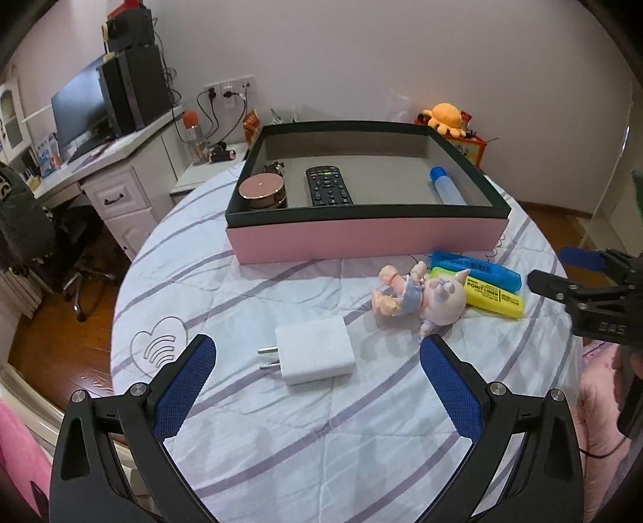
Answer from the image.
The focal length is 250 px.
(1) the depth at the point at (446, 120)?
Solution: It's about 841mm away.
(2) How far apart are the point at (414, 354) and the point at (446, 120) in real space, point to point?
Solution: My estimate is 1093mm.
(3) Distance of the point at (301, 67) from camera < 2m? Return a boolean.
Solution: True
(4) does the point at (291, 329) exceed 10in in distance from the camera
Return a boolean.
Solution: False
